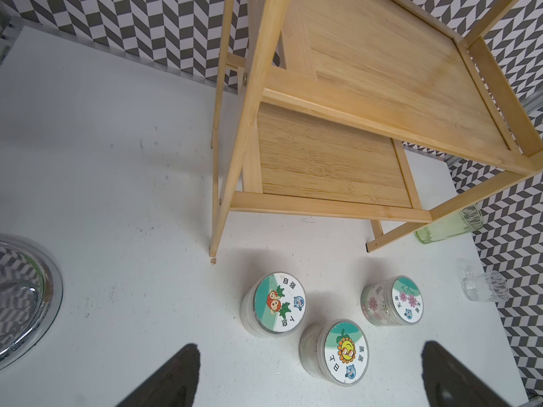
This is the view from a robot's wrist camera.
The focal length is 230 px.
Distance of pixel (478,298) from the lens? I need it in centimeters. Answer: About 51.5 centimeters from the camera.
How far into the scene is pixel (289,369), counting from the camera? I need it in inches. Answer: I'd say 14.0 inches.
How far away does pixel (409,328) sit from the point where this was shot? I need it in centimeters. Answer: About 45.3 centimeters.
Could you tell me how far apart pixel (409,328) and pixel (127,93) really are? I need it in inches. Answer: It's about 28.3 inches.
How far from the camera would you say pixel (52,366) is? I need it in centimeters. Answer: Pixel (52,366) sits about 29.1 centimeters away.
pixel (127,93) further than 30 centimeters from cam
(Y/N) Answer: Y
